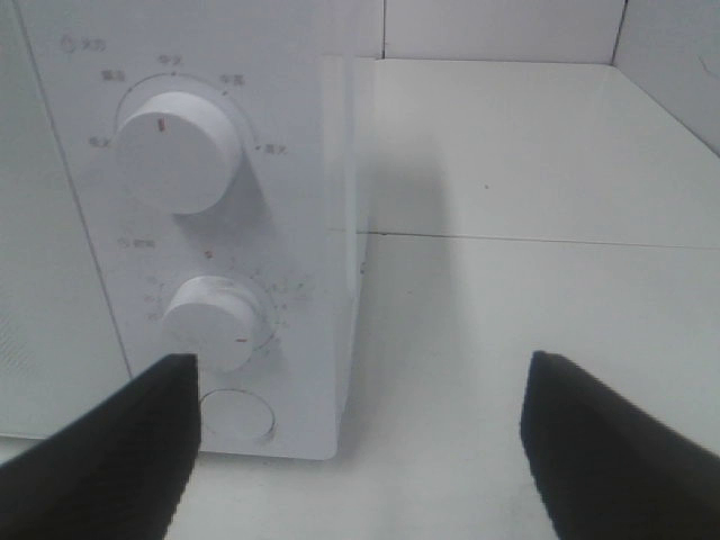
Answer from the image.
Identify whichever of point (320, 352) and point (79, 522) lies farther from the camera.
Point (320, 352).
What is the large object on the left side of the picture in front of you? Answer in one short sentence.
It is a microwave.
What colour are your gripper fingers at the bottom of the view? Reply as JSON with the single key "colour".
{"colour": "black"}
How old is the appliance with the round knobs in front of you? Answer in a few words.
Can't tell from the photo.
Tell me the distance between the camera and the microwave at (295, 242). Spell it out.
Twenty-one centimetres.
